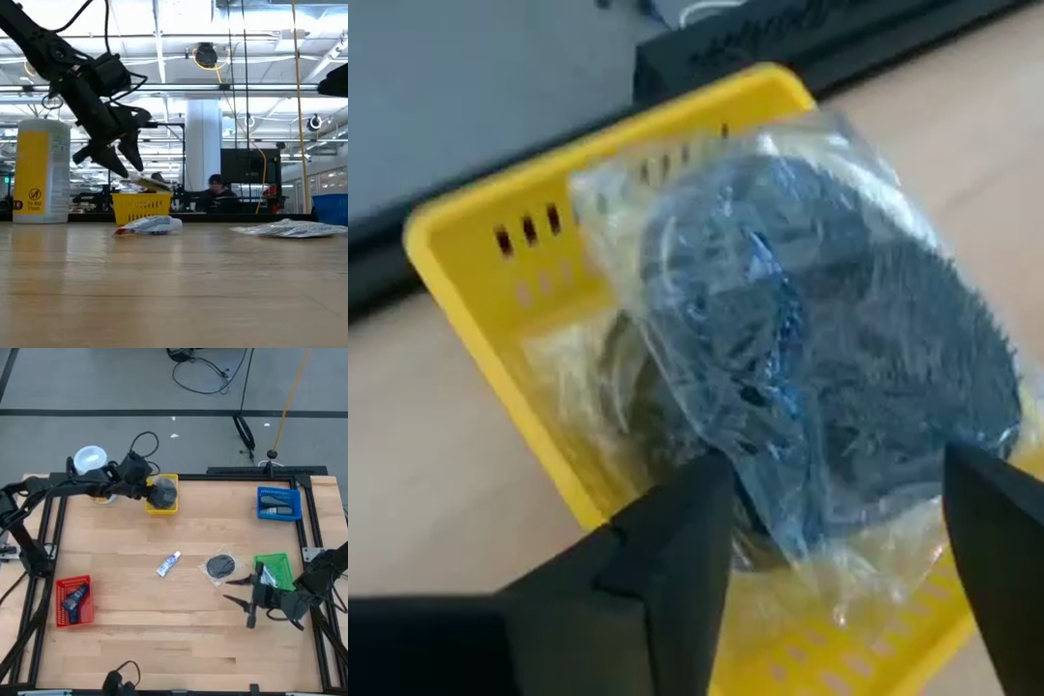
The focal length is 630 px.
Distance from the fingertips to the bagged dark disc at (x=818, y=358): 5.2cm.
